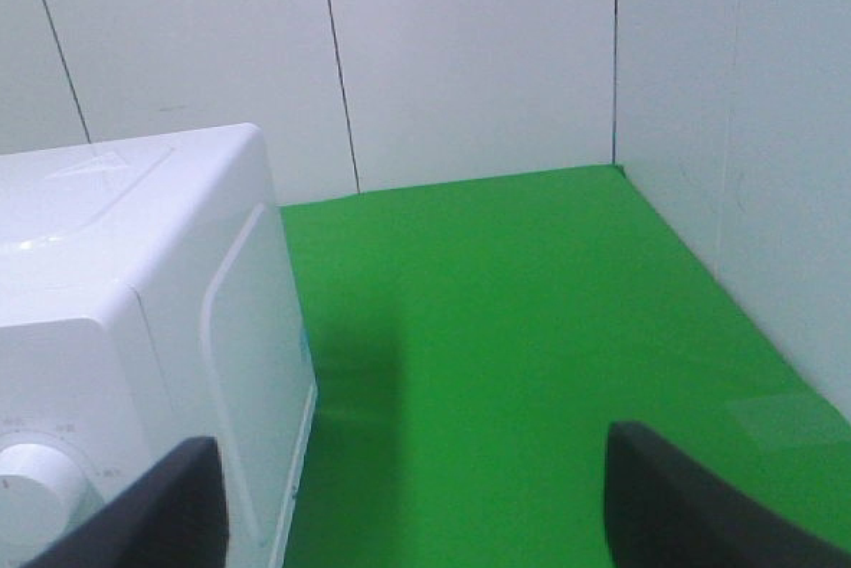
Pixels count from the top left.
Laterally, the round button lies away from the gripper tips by 134mm to the left.
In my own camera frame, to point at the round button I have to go down.
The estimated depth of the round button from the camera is 269mm.
